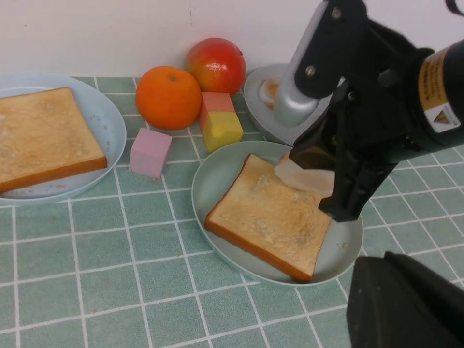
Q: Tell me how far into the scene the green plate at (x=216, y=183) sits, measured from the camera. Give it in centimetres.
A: 47.3 cm or so.
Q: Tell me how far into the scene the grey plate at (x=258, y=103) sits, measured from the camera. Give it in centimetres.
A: 58.5 cm or so.
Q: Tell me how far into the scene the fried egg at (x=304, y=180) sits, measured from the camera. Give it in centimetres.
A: 43.0 cm or so.
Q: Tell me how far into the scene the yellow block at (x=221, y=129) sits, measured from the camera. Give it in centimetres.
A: 48.7 cm or so.
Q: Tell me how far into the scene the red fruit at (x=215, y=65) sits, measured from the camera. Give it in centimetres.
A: 52.1 cm or so.
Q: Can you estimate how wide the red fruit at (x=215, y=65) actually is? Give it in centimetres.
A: Approximately 7.6 cm.
